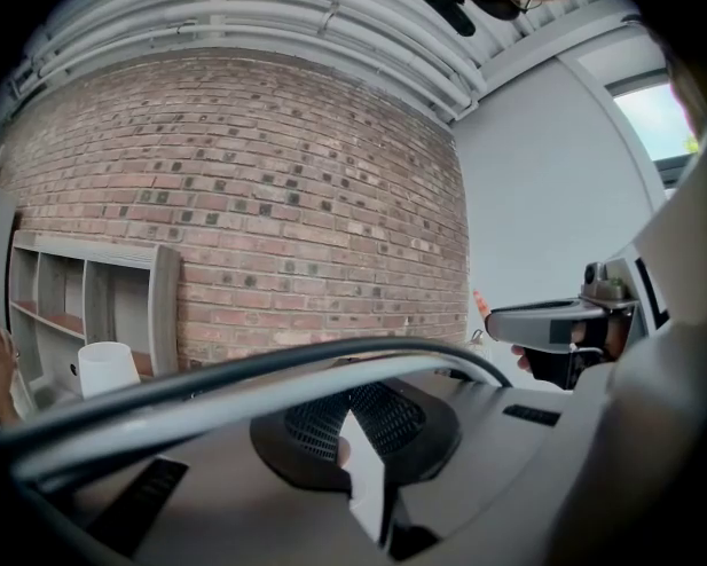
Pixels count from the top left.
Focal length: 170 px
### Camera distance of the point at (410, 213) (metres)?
Roughly 0.762 m

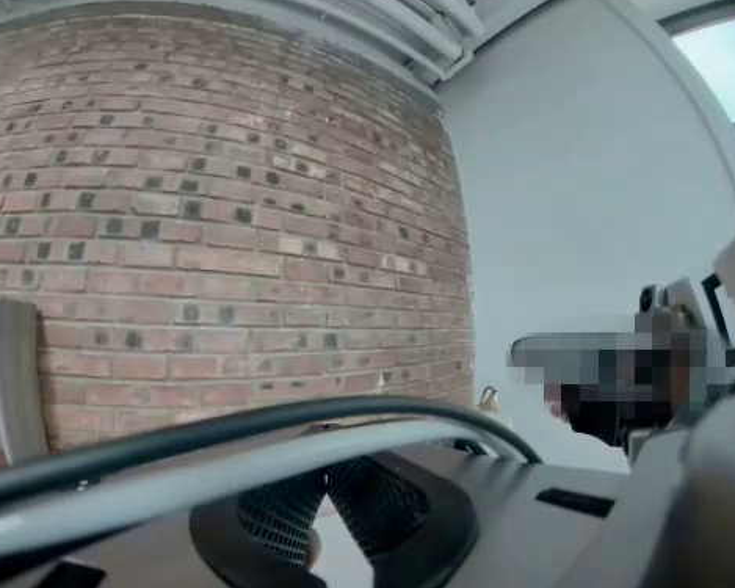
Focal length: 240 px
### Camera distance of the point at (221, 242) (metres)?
Roughly 0.458 m

